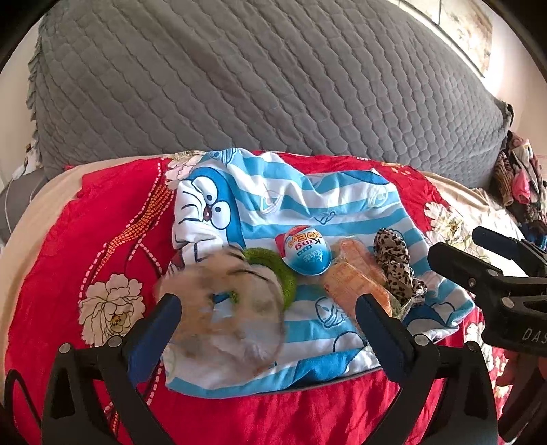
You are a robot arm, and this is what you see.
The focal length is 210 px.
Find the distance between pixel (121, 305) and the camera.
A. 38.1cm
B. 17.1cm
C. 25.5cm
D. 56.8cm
B. 17.1cm
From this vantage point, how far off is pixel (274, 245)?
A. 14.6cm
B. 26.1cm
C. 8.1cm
B. 26.1cm
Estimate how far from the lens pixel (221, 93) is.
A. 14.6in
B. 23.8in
A. 14.6in
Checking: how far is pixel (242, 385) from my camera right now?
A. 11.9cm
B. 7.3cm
A. 11.9cm
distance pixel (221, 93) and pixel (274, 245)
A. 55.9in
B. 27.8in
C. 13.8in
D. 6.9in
C. 13.8in
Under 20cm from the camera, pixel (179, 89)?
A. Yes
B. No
B. No
